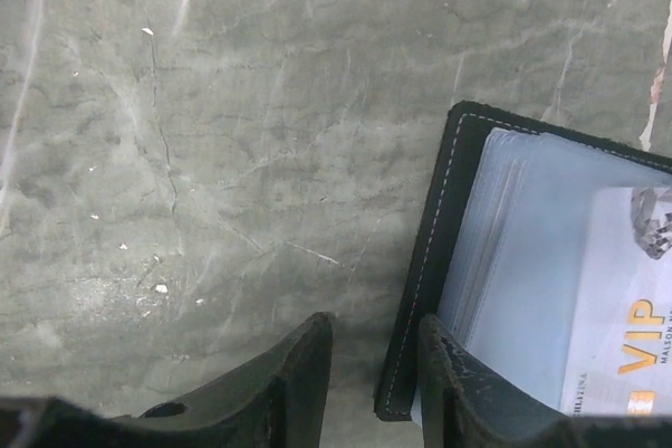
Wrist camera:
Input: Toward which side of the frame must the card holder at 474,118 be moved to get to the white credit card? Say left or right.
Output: right
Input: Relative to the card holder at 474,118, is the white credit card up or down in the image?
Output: down
